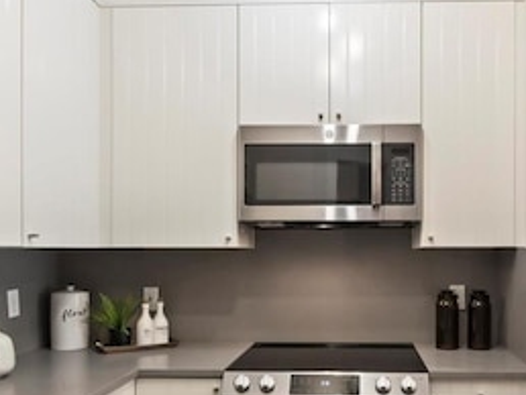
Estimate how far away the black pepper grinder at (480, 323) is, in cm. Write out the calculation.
Edge pixels: (479, 289), (479, 350)
Physical span ≈ 26.3 cm
Span in the image = 350 - 289 = 61 px
Focal length ≈ 670 px
Depth = focal length · physical span / span in the image = 670 · 26.3 / 61 = 288.9 cm
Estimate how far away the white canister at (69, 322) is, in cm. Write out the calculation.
Edge pixels: (70, 285), (69, 351)
Physical span ≈ 28.0 cm
Span in the image = √((70 - 69)² + (351 - 285)²) = 66 px
Depth = focal length · physical span / span in the image = 670 · 28.0 / 66 = 284.2 cm
